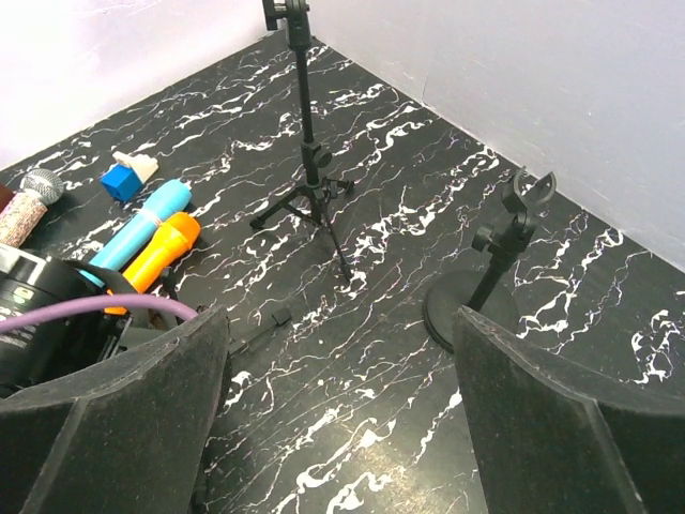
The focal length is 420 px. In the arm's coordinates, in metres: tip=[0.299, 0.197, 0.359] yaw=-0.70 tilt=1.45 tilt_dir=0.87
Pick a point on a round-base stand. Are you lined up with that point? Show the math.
Round-base stand: at (451, 291)
Where the gripper would land if lowered straight down: (345, 464)
Error right in the image ~ 0.131 m
Error up in the image ~ 0.192 m
Image right, in the arm's axes = (cos(yaw), sin(yaw)) = (cos(-0.70), sin(-0.70)) = (0.765, -0.644)
Image up, in the arm's axes = (-sin(yaw), cos(yaw)) = (0.644, 0.765)
Move = error right * image right + error up * image up = 0.131 * (0.765, -0.644) + 0.192 * (0.644, 0.765) = (0.224, 0.063) m
Goal = tip + move = (0.299, 0.197) + (0.224, 0.063) = (0.523, 0.260) m
Length of the move = sqrt(0.224**2 + 0.063**2) = 0.233 m
Lined up (within 0.02 m)? 0.233 >= 0.02, so no
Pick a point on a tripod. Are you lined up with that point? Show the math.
Tripod: at (319, 190)
Where the gripper would land if lowered straight down: (345, 464)
Error right in the image ~ -0.031 m
Error up in the image ~ 0.287 m
Image right, in the arm's axes = (cos(yaw), sin(yaw)) = (cos(-0.70), sin(-0.70)) = (0.765, -0.644)
Image up, in the arm's axes = (-sin(yaw), cos(yaw)) = (0.644, 0.765)
Move = error right * image right + error up * image up = -0.031 * (0.765, -0.644) + 0.287 * (0.644, 0.765) = (0.161, 0.240) m
Goal = tip + move = (0.299, 0.197) + (0.161, 0.240) = (0.460, 0.437) m
Length of the move = sqrt(0.161**2 + 0.240**2) = 0.289 m
Lined up (within 0.02 m)? 0.289 >= 0.02, so no
